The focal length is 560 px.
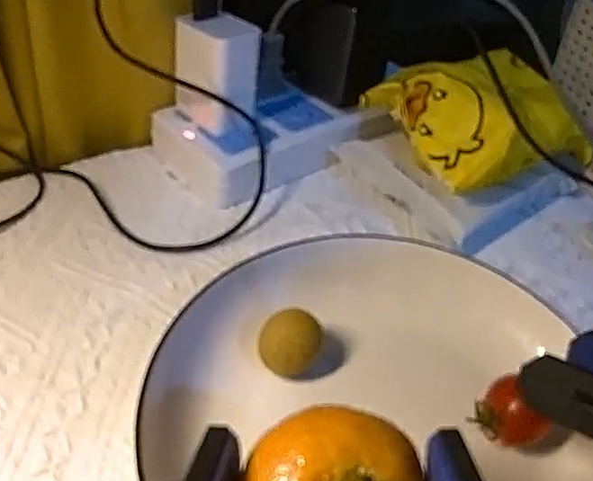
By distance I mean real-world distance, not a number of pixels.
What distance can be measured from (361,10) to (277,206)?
0.388 feet

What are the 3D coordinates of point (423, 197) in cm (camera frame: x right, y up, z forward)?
(6.6, 2.3, 28.4)

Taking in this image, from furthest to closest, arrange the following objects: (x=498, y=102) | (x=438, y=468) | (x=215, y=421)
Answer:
(x=498, y=102), (x=215, y=421), (x=438, y=468)

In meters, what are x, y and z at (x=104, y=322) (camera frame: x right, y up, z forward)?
(-0.081, -0.033, 0.221)

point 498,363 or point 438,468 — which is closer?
point 438,468

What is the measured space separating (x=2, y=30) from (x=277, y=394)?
8.76 inches

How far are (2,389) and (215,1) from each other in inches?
8.36

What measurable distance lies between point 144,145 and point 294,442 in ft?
0.835

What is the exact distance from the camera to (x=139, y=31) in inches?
10.45

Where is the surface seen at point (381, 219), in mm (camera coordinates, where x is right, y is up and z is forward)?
(45, 11, 291)

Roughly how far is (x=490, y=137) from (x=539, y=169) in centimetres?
6.6

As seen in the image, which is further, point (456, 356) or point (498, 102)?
point (498, 102)

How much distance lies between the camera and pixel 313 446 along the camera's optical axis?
0.105 metres

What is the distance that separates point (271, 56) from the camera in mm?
312

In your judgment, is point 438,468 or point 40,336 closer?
point 438,468

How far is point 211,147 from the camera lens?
282 millimetres

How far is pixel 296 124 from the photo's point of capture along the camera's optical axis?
307mm

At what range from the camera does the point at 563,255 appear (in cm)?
29.1

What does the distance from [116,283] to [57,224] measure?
5.6 cm

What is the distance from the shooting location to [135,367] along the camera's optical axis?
0.207m

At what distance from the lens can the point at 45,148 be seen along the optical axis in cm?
29.5

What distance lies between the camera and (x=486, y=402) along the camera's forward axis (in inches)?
7.35

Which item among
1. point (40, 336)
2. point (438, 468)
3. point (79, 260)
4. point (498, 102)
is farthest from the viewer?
point (498, 102)
